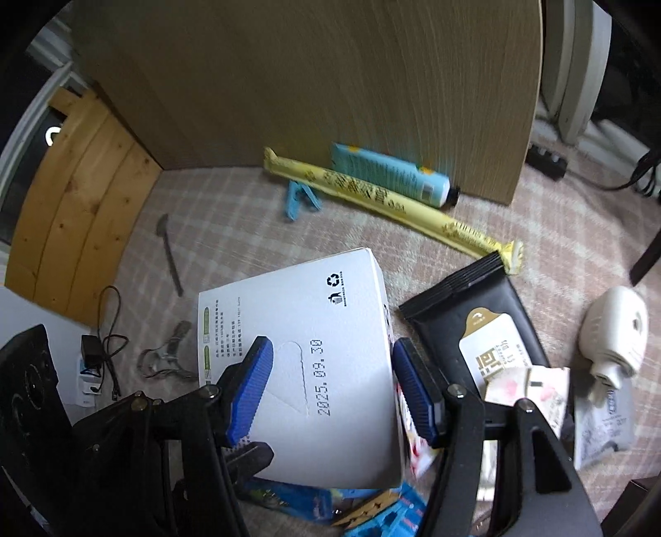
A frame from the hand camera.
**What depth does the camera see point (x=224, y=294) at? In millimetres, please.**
153 millimeters

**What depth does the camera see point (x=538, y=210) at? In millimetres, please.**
154 millimeters

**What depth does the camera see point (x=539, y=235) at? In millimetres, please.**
150 millimeters

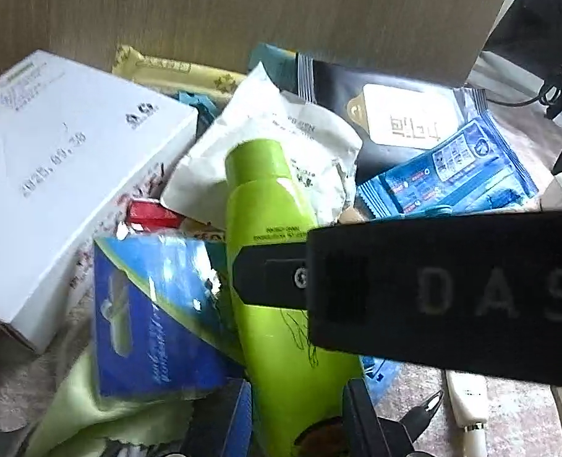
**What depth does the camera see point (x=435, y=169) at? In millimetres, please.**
206 millimeters

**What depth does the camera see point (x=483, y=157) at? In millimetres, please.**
214 millimeters

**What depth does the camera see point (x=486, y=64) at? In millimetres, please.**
367 millimeters

